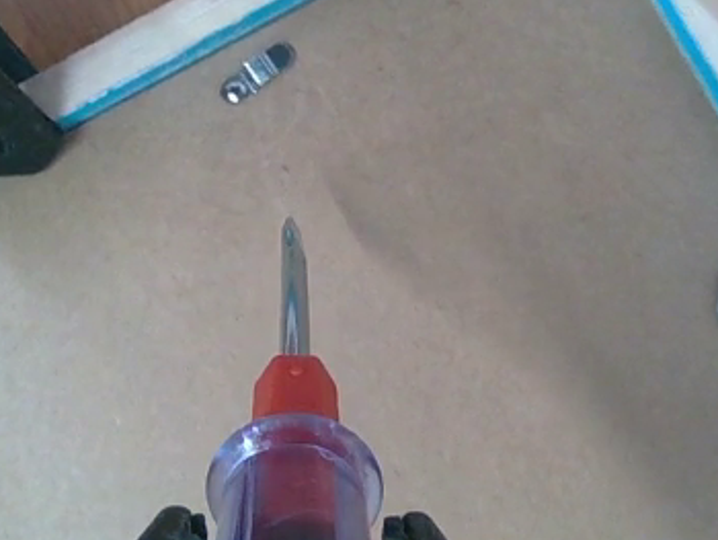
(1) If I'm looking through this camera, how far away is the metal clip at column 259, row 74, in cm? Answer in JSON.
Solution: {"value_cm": 23}
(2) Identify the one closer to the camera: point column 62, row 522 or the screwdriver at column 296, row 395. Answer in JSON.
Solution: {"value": "screwdriver at column 296, row 395"}
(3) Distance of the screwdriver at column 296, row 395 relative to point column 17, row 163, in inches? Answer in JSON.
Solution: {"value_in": 5}
